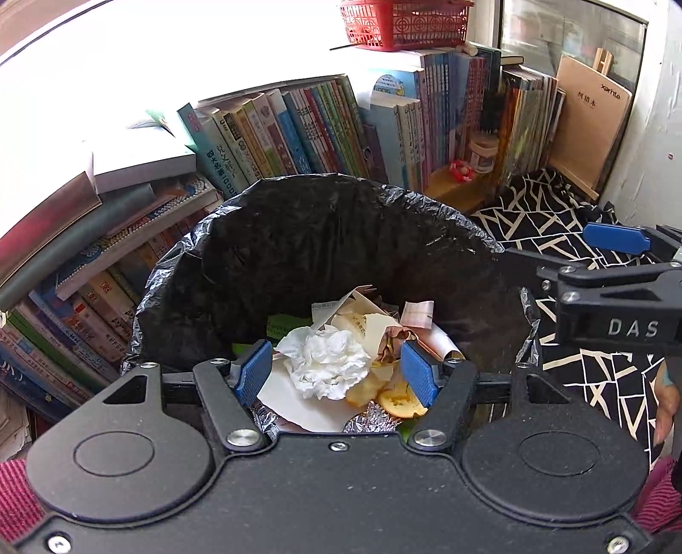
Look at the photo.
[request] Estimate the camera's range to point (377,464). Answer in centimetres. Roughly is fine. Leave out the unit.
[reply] 5
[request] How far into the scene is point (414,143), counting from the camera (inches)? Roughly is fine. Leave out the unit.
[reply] 17
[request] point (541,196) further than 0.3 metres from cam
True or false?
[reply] True
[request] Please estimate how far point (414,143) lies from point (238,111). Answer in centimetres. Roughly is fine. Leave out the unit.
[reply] 25
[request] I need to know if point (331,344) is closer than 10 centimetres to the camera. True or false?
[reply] False
